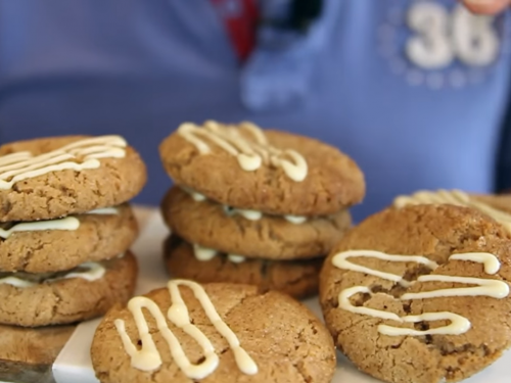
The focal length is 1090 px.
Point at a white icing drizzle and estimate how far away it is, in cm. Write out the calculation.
Pixel: (184, 324)
Edge pixels: (115, 320), (257, 366)
Size in pixels = √((257 − 115)² + (366 − 320)²) = 149 px
Real size ≈ 4.3 cm
Distance = focal length × real size / size in pixels = 1090 × 4.3 / 149 = 31.5 cm
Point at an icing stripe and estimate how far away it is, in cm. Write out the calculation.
Pixel: (245, 147)
Edge pixels: (180, 126), (307, 168)
Size in pixels = √((307 − 180)² + (168 − 126)²) = 134 px
Real size ≈ 4.5 cm
Distance = focal length × real size / size in pixels = 1090 × 4.5 / 134 = 36.6 cm
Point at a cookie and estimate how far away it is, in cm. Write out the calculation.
Pixel: (262, 169)
Edge pixels: (159, 148), (364, 189)
Size in pixels = √((364 − 159)² + (189 − 148)²) = 209 px
Real size ≈ 6.9 cm
Distance = focal length × real size / size in pixels = 1090 × 6.9 / 209 = 36.0 cm
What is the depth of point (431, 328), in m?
0.32
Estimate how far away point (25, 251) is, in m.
0.33
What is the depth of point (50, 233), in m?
0.33
